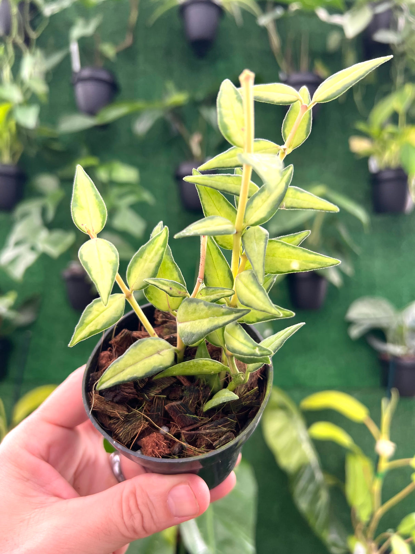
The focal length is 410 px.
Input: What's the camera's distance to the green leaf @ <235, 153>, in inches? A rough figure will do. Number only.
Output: 6
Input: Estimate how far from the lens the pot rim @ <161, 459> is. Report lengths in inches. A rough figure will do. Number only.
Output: 7
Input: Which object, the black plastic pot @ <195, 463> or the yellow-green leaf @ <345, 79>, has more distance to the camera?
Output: black plastic pot
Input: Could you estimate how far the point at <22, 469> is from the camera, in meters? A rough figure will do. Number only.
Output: 0.26
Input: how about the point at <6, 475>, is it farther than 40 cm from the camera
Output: No
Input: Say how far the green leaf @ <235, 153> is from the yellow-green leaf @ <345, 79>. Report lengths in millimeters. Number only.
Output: 48
